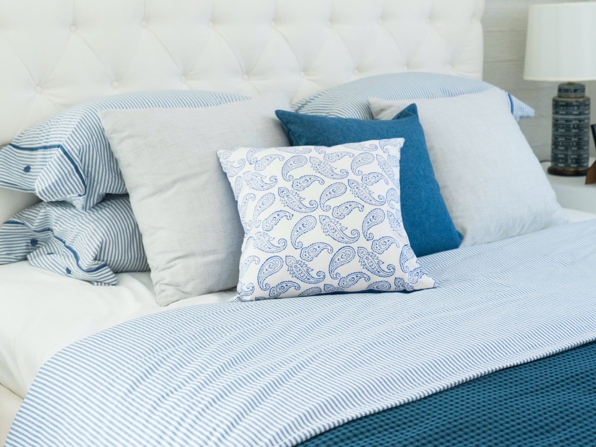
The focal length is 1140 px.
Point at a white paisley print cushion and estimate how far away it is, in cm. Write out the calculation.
Location: (322, 221)
Opposite edges: (236, 199), (434, 282)
Apparent span = √((434 - 236)² + (282 - 199)²) = 215 px
Actual span ≈ 47.8 cm
Depth = focal length · actual span / apparent span = 1140 · 47.8 / 215 = 253.5 cm
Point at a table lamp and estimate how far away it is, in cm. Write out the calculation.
Location: (571, 64)
Opposite edges: (568, 174), (573, 3)
Apparent span = √((573 - 568)² + (174 - 3)²) = 171 px
Actual span ≈ 56.2 cm
Depth = focal length · actual span / apparent span = 1140 · 56.2 / 171 = 374.7 cm
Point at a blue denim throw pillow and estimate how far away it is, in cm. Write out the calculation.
Location: (411, 177)
Opposite edges: (277, 111), (461, 237)
Apparent span = √((461 - 277)² + (237 - 111)²) = 223 px
Actual span ≈ 54.7 cm
Depth = focal length · actual span / apparent span = 1140 · 54.7 / 223 = 279.6 cm
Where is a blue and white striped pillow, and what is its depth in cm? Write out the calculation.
Location: (396, 91)
Opposite edges: (294, 103), (527, 105)
Apparent span = √((527 - 294)² + (105 - 103)²) = 233 px
Actual span ≈ 66.2 cm
Depth = focal length · actual span / apparent span = 1140 · 66.2 / 233 = 323.9 cm
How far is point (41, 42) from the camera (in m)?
2.92
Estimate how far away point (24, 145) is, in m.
2.82
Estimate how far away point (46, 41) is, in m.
2.93
